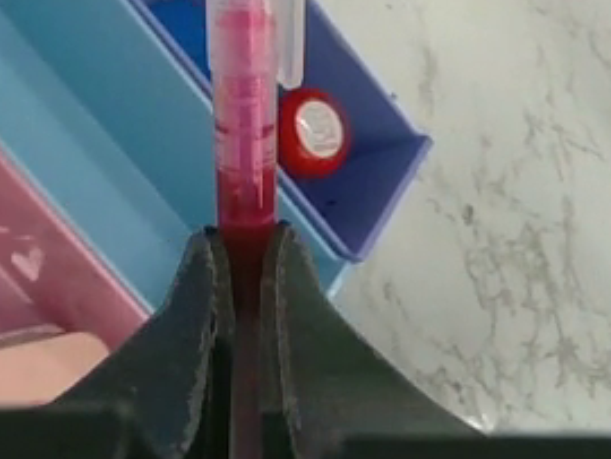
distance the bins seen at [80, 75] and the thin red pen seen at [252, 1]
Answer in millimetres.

244 mm

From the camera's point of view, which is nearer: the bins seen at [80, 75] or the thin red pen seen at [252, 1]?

the thin red pen

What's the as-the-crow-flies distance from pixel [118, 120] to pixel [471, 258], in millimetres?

237 mm

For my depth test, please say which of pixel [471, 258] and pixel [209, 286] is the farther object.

pixel [471, 258]

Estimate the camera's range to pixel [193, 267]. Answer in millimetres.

123 mm

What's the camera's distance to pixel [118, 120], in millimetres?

359 mm

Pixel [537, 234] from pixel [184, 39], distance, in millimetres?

279 mm

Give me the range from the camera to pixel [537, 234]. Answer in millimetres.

555 mm

